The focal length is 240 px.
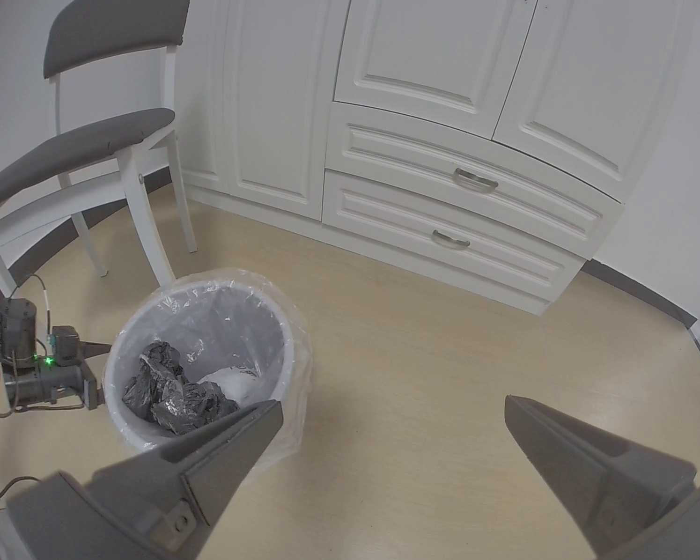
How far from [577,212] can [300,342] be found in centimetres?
67.6

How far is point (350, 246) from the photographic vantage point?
81.5 centimetres

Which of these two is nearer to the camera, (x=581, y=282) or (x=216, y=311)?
(x=216, y=311)

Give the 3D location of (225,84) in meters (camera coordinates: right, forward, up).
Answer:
(-0.414, 0.602, 0.604)

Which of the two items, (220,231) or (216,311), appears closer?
(216,311)

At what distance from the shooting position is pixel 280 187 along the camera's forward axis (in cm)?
76.7

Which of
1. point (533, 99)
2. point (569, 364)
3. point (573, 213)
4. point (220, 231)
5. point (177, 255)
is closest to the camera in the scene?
point (533, 99)

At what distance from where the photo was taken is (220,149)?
2.494 ft

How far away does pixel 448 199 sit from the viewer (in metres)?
0.566

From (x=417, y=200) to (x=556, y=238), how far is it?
388 mm

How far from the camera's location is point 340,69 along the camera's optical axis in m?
0.480

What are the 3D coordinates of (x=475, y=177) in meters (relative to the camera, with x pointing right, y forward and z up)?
(0.293, 0.502, 0.249)

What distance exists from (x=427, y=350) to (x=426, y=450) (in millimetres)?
234

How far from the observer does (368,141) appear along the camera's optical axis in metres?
0.562

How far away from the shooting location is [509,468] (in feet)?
1.103

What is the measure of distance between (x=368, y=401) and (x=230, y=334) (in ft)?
0.947

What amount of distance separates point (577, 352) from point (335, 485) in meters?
0.798

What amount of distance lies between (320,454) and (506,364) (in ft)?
1.624

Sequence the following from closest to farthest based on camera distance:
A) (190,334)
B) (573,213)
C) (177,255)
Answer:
(190,334), (573,213), (177,255)

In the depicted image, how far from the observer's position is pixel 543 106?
1.147 feet

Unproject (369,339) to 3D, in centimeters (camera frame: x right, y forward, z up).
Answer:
(4.4, 56.8, -14.1)

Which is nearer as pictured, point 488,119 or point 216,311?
point 216,311

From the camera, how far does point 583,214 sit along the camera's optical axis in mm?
421
